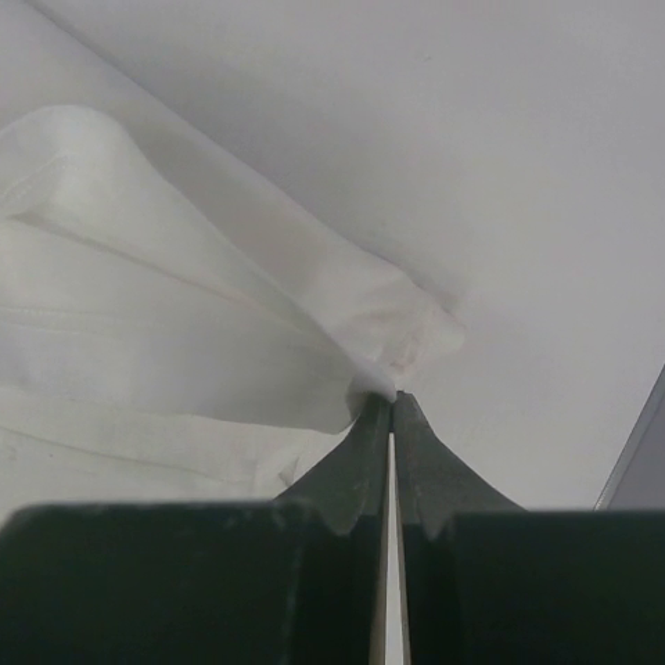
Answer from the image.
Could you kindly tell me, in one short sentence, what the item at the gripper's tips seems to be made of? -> It seems to be made of thin, soft cloth.
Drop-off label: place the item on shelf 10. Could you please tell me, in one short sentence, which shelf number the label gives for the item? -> The label gives shelf number 10.
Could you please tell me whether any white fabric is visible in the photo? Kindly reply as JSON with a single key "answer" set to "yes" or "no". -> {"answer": "yes"}
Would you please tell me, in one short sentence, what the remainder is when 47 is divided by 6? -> The remainder is 5.
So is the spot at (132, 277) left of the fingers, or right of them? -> Left.
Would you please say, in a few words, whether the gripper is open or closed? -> Closed, or very nearly so.
